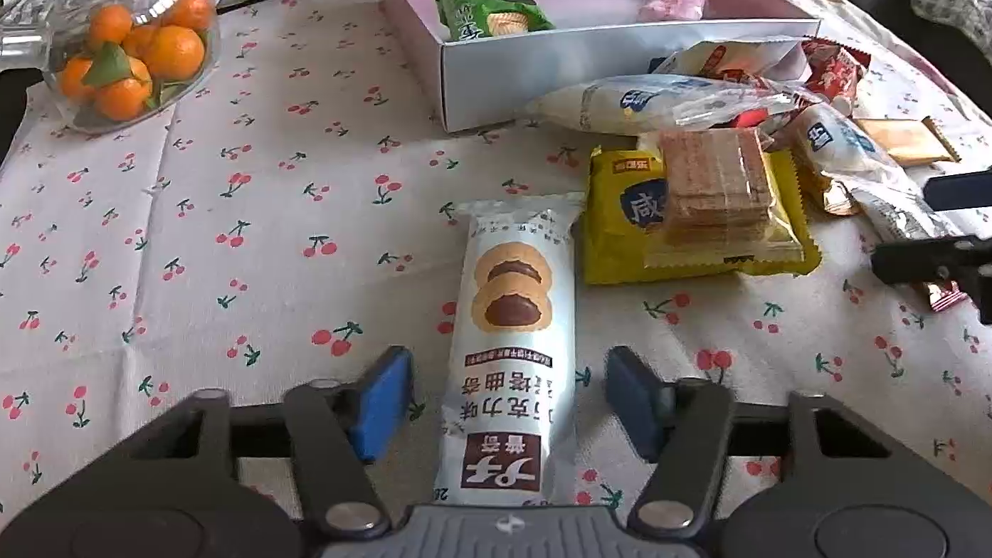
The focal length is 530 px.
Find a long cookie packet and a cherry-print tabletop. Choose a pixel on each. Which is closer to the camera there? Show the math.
Long cookie packet: at (516, 344), depth ≈ 13.4 cm
Cherry-print tabletop: at (228, 216), depth ≈ 20.7 cm
Compare the depths: 13.4 < 20.7
Answer: long cookie packet
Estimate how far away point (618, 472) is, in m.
0.135
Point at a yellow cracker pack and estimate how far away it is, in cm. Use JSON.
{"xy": [615, 234], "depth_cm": 17.7}
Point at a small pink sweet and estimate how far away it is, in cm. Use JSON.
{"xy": [672, 3], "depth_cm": 30.3}
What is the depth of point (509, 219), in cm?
16.9
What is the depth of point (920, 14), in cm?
51.6
